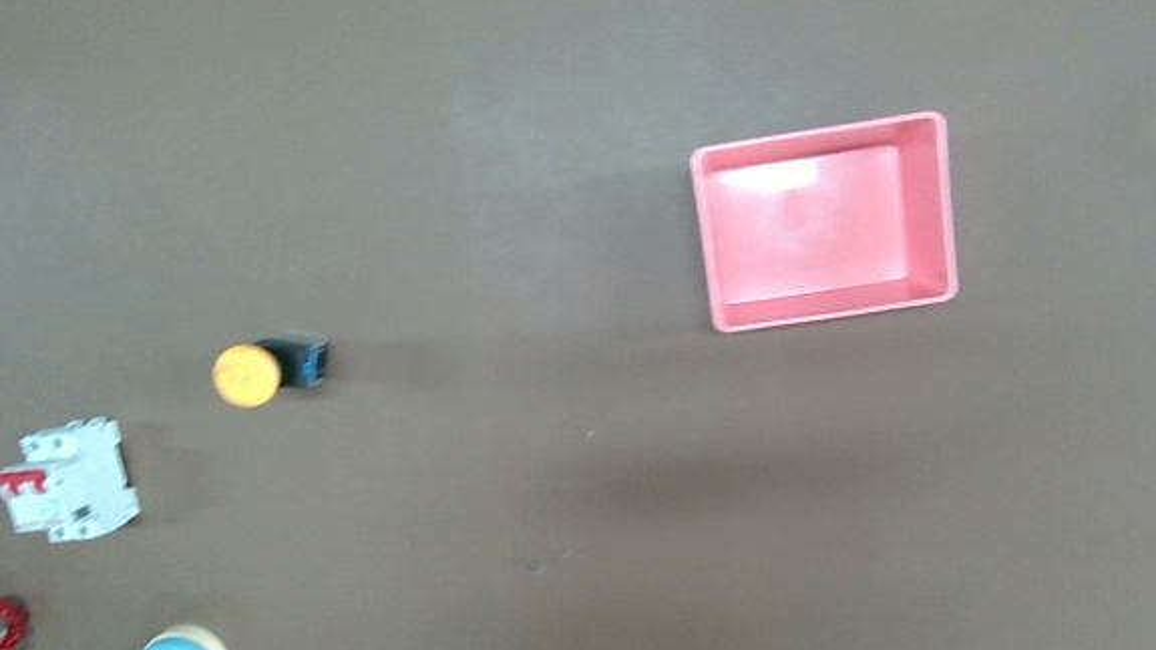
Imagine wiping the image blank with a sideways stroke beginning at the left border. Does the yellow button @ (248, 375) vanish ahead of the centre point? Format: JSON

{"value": "yes"}

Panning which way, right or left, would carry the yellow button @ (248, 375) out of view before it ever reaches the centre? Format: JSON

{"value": "right"}

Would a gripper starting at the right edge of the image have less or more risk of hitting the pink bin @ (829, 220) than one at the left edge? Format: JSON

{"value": "more"}

